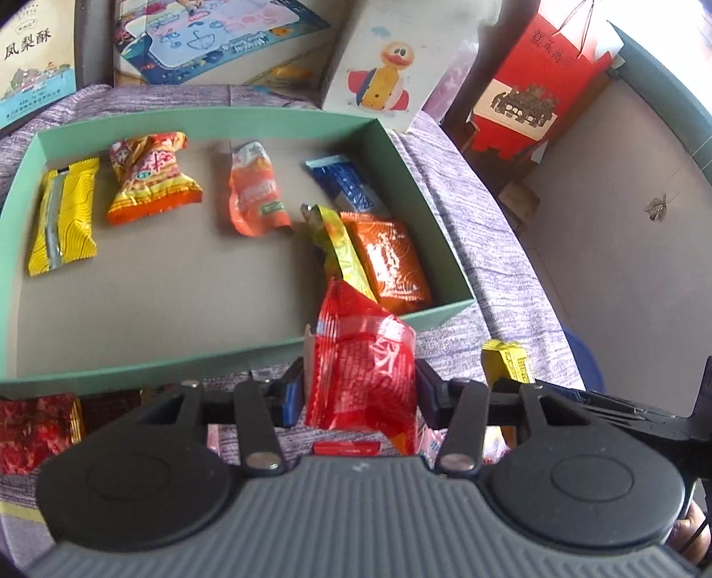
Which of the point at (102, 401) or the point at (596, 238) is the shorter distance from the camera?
point at (102, 401)
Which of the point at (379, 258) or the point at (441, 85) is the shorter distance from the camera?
point at (379, 258)
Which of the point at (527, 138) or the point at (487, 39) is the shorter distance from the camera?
point at (487, 39)
